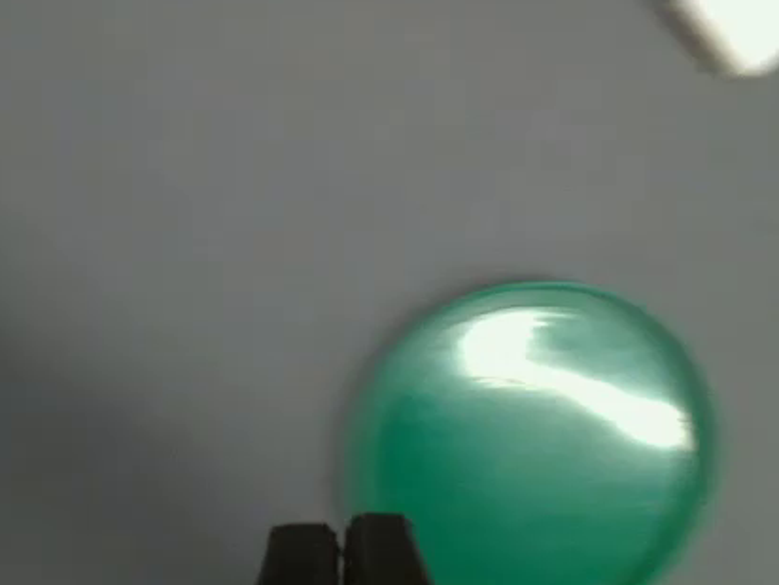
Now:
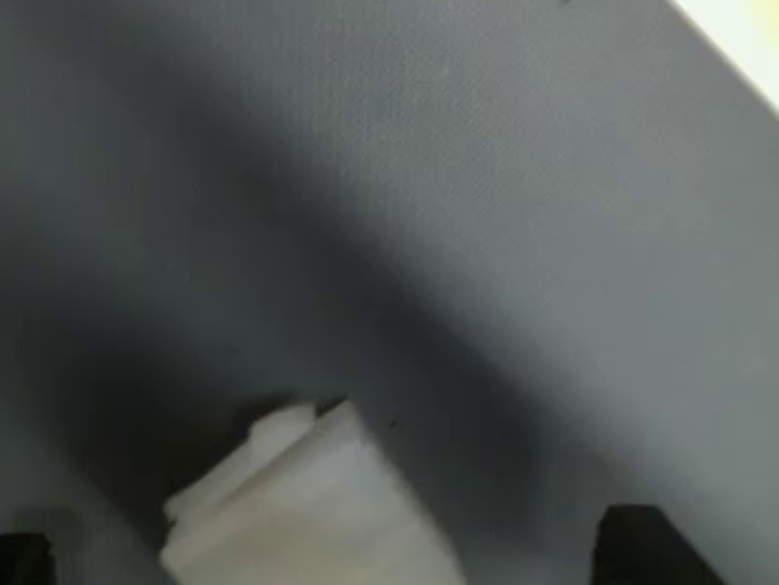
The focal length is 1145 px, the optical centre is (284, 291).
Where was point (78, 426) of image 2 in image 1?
out of view
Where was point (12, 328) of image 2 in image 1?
out of view
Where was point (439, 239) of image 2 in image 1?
out of view
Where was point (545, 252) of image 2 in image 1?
out of view
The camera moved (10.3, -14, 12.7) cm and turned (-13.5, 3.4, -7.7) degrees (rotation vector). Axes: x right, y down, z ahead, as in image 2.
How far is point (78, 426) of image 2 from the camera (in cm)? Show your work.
Same point in image 1: out of view, so can't triangulate
Depth by eye ≈ 12.6 cm
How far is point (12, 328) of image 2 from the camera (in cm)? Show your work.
Same point in image 1: out of view, so can't triangulate
Depth by eye ≈ 12.3 cm
